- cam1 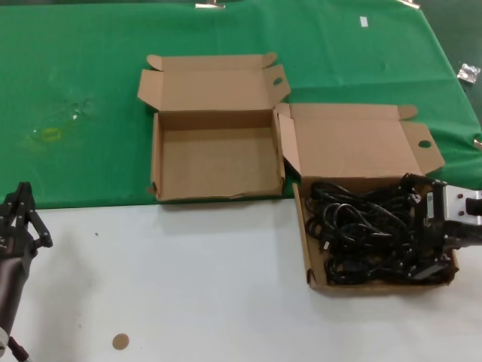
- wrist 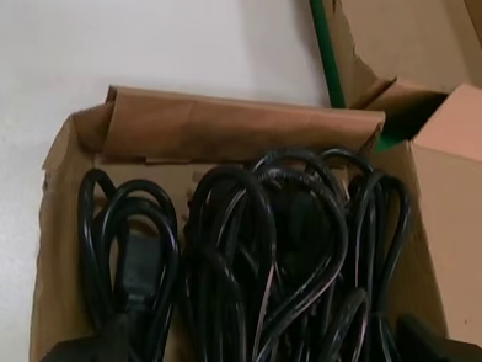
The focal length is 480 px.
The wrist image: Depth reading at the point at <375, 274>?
10.9 inches
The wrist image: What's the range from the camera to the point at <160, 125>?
10.4 inches
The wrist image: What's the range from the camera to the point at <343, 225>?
10.0 inches
